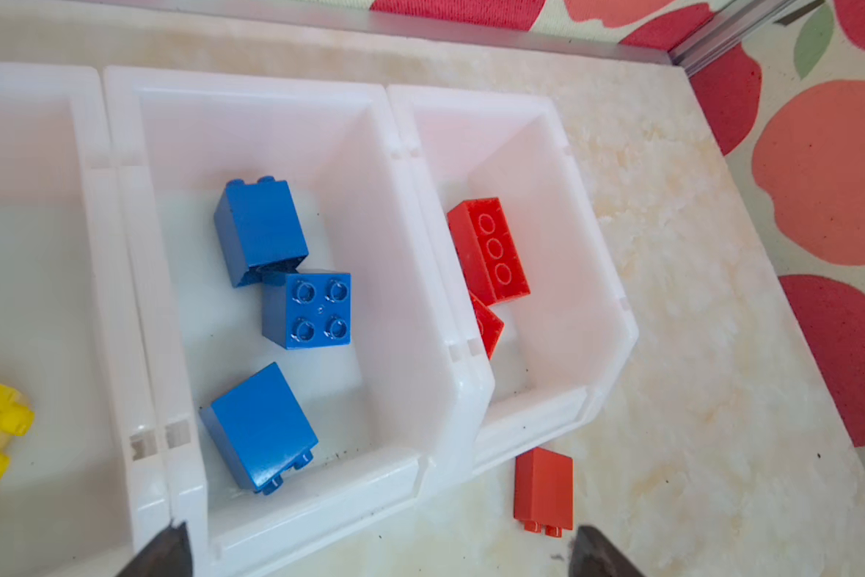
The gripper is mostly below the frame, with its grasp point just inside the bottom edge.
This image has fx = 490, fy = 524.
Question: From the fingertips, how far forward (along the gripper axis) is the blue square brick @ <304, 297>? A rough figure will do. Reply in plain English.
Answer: Around 132 mm forward.

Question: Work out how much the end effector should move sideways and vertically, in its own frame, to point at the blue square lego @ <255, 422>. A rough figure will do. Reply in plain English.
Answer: To center the blue square lego @ <255, 422> on the tool axis, the gripper moves 50 mm left and 59 mm down.

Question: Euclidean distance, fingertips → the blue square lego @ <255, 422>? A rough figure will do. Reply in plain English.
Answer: 123 mm away.

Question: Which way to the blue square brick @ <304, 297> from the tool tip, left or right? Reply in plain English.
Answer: It's left for the blue square brick @ <304, 297>.

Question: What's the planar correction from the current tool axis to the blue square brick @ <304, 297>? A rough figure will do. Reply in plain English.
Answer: Move the gripper 32 mm left and 23 mm down.

